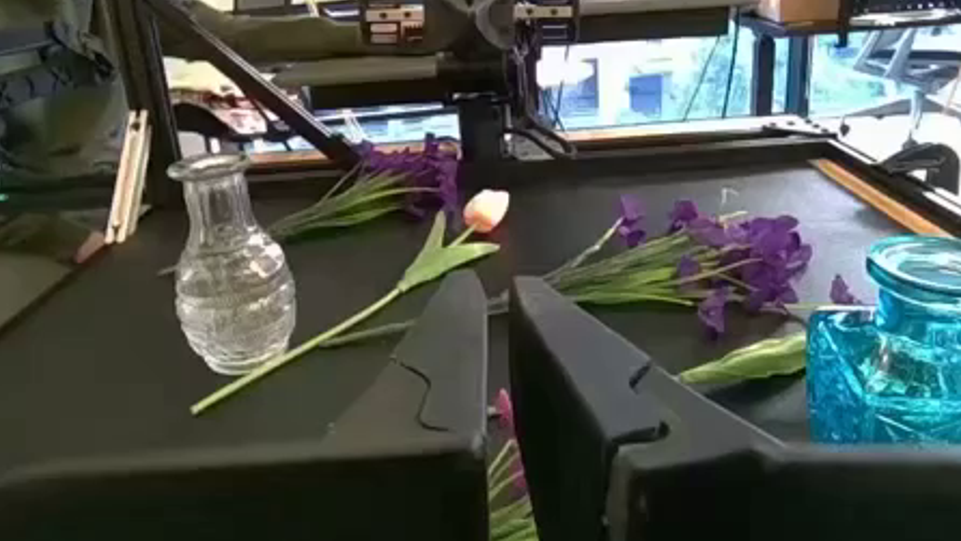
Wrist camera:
Query: Would the blue vase remain out ahead of the end effector after it moves 200 millimetres forward? Return a boolean.
Result: false
Query: How far sideways must you move the gripper to be aligned with the blue vase?
Result: 147 millimetres right
